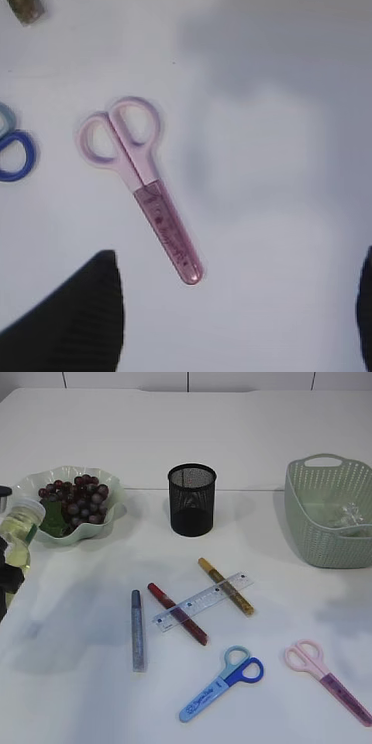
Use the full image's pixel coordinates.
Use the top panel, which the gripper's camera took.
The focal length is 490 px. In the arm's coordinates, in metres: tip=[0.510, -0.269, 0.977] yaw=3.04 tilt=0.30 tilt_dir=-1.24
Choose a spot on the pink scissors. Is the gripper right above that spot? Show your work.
Pink scissors: pixel (146, 200)
Where the gripper would land: (270, 153)
Gap right in the picture ≈ -0.077 m
Gap up in the picture ≈ -0.029 m
Picture right, in the arm's axes = (cos(yaw), sin(yaw)) = (cos(3.04), sin(3.04)) = (-0.995, 0.101)
Picture up, in the arm's axes = (-sin(yaw), cos(yaw)) = (-0.101, -0.995)
Move = gap right × picture right + gap up × picture up = -0.077 × (-0.995, 0.101) + (-0.029) × (-0.101, -0.995) = (0.080, 0.021) m
Target = tip + move = (0.510, -0.269) + (0.080, 0.021) = (0.590, -0.248) m
Distance to move = √(0.080² + 0.021²) = 0.083 m
Lined up (within 0.02 m)? 0.083 ≥ 0.02, so no
